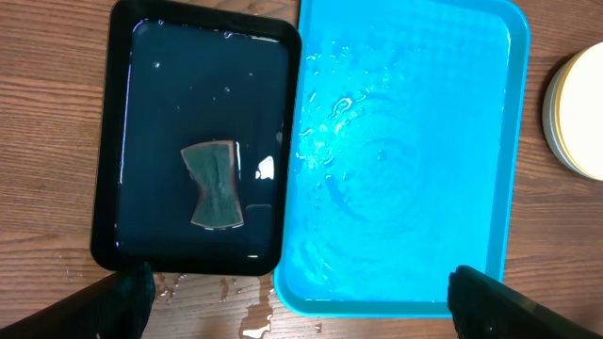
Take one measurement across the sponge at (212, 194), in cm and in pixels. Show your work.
True span ~ 9.2 cm
Opposite edges: (206, 142), (217, 228)
Apparent span = sqrt((217 - 206)**2 + (228 - 142)**2) = 87 px
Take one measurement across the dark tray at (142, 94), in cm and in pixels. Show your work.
True span ~ 19.1 cm
Opposite edges: (100, 132), (289, 148)
Apparent span = sqrt((289 - 100)**2 + (148 - 132)**2) = 190 px
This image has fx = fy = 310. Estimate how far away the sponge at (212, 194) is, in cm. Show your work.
Depth = focal length * true span / apparent span = 310 * 9.2 / 87 = 32.8 cm
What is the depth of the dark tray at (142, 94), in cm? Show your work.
Depth = focal length * true span / apparent span = 310 * 19.1 / 190 = 31.2 cm
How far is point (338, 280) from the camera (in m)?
0.377
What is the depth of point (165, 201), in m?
0.336
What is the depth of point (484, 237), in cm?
41.2
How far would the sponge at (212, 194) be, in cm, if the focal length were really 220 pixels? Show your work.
Depth = focal length * true span / apparent span = 220 * 9.2 / 87 = 23.3 cm
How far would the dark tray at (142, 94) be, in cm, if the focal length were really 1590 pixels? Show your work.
Depth = focal length * true span / apparent span = 1590 * 19.1 / 190 = 159.8 cm
